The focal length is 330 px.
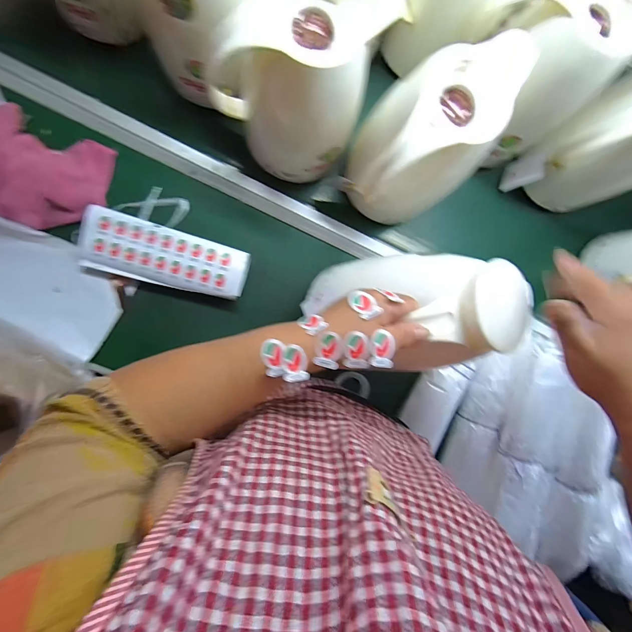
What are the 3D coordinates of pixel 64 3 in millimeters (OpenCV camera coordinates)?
(-327, -407, 436)

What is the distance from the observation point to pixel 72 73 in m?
0.599

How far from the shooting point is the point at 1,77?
1.590 ft

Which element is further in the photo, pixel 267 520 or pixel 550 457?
pixel 550 457

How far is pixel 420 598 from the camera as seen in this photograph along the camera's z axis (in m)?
0.160

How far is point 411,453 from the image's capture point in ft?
1.141

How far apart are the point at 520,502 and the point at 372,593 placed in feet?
1.660

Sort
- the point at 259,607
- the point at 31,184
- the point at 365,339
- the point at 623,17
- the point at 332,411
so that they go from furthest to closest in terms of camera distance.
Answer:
the point at 31,184 → the point at 623,17 → the point at 332,411 → the point at 365,339 → the point at 259,607

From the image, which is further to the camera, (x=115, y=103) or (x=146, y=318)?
(x=115, y=103)

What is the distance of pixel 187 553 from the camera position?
16.8 centimetres

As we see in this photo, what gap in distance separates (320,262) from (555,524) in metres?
0.605

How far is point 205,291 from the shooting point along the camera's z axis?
1.672 feet

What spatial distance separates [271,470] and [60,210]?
0.493 meters

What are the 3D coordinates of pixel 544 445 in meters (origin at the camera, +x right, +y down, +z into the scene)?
(0.385, 0.218, 0.563)

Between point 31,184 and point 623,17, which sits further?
point 31,184

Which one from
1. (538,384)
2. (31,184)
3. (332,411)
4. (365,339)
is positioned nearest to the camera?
(365,339)

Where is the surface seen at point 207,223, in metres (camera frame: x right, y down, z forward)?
(-0.172, -0.146, 0.528)

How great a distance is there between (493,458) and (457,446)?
0.055m

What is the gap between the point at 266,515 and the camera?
208 millimetres

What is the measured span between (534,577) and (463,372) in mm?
346

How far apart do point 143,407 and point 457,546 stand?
0.251m

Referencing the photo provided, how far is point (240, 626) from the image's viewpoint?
155mm

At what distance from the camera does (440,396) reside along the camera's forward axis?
0.545m
